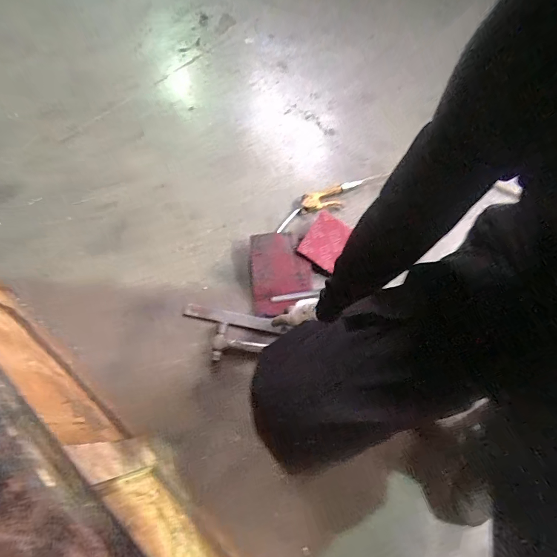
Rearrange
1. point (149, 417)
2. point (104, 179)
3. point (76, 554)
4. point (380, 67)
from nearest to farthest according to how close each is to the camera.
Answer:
point (76, 554)
point (149, 417)
point (104, 179)
point (380, 67)

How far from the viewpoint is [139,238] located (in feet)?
2.923

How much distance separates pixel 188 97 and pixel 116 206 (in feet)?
1.411

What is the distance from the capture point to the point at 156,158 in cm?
98.4

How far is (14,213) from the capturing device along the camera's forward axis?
3.064ft

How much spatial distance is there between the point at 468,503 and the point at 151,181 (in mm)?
1072

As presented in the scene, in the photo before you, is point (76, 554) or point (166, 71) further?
point (166, 71)

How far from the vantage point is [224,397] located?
29.19 inches

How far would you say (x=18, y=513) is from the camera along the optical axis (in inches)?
8.84

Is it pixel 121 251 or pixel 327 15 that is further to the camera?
pixel 327 15

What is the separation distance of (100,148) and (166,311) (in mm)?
569

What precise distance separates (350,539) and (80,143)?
123.5cm

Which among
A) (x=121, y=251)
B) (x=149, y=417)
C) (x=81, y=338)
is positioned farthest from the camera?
(x=121, y=251)

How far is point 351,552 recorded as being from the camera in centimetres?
63.8

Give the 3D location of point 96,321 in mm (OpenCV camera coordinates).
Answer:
(-433, 102, 792)

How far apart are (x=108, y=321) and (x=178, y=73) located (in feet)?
2.691

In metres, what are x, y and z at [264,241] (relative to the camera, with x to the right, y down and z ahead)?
(-0.036, -0.095, 0.855)

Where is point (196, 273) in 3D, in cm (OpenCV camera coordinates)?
(-21.2, -1.4, 86.4)

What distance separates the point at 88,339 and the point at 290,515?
22.67 inches

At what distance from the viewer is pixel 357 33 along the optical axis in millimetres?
1164

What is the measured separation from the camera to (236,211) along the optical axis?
926 millimetres

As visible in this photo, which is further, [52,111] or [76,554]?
[52,111]

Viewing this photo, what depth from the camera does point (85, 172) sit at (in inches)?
38.39
